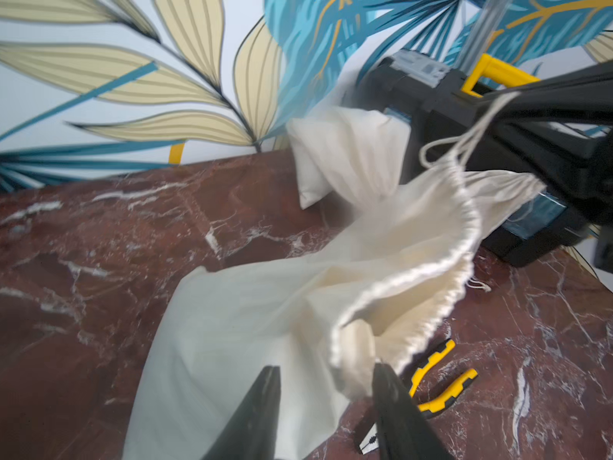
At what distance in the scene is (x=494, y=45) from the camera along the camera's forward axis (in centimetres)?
57.6

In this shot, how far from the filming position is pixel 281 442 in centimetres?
13.3

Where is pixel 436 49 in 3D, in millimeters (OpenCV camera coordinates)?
(305, -394, 576)

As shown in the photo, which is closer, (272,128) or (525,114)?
(525,114)

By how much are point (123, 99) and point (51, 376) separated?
30.6 centimetres

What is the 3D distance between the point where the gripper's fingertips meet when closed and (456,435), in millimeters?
300

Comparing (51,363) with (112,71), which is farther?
(112,71)

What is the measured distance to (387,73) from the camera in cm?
40.5

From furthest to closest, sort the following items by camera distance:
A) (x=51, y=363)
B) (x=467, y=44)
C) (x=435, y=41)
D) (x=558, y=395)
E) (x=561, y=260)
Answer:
(x=467, y=44) → (x=435, y=41) → (x=561, y=260) → (x=558, y=395) → (x=51, y=363)

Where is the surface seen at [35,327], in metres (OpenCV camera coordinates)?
(-0.271, 0.092, 0.281)

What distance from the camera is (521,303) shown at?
1.336ft

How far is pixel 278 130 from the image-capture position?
1.683 feet

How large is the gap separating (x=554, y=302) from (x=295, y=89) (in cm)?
58.3

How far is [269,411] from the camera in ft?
0.251

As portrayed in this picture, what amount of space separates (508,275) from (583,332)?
13.5 centimetres

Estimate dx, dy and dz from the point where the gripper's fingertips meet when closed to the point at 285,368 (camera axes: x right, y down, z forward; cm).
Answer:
(-1.9, 2.0, 4.6)

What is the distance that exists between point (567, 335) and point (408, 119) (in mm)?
419

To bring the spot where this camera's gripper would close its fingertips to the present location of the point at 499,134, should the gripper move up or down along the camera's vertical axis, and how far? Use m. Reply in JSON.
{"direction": "up", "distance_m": 0.099}

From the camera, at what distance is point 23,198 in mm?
364

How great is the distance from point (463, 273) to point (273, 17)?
0.422 metres

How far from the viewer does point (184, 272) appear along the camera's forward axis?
0.339 m

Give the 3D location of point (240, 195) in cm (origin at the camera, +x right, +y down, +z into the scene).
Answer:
(-10.7, -5.3, 43.5)

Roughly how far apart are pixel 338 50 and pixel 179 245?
16.06 inches

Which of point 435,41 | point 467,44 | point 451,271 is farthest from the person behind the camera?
point 467,44

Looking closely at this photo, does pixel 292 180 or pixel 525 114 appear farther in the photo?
pixel 292 180

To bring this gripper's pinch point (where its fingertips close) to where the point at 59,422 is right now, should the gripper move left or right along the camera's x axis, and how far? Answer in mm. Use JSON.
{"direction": "left", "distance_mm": 222}

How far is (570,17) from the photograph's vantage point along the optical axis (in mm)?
457
